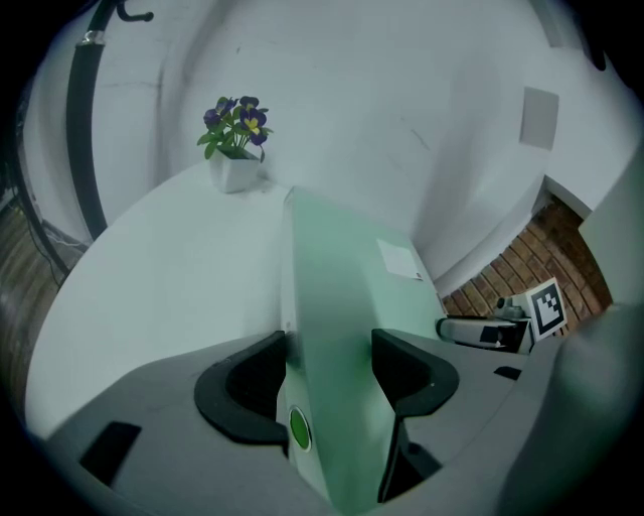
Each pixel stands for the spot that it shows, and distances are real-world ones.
Point (259, 330) and point (358, 161) are 0.399 metres apart.
In camera coordinates, point (311, 179) has a depth of 0.359 metres.
As for point (259, 330) and point (350, 130), the farther away is point (350, 130).
Measured in 3D, the distance from point (365, 144) to point (350, 130) is 0.050 metres.
Of the pair point (337, 348) and point (365, 144), the one farther out is point (365, 144).
The picture puts point (322, 365) at a depth of 0.076 metres.
The segment joining point (311, 179) and point (322, 365) has a length of 0.384 metres.
The z-distance from the camera to point (358, 161) is 0.339 metres.
